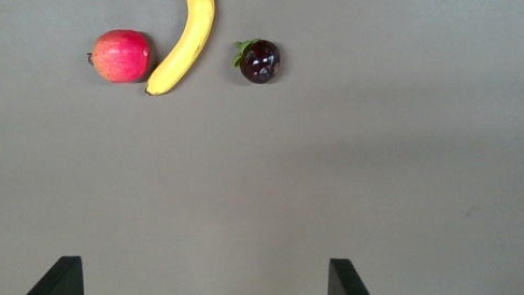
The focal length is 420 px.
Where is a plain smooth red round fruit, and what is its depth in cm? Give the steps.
Location: (118, 57)
Endpoints: (89, 55), (150, 55)
Size in pixels = 150 − 89 = 61 px
Real size ≈ 8.3 cm
Distance from the camera = focal length × real size / size in pixels = 420 × 8.3 / 61 = 57.1 cm
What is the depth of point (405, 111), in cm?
62.7
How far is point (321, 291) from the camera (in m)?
0.689
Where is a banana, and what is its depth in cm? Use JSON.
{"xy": [179, 60], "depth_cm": 59.4}
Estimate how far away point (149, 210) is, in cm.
67.8
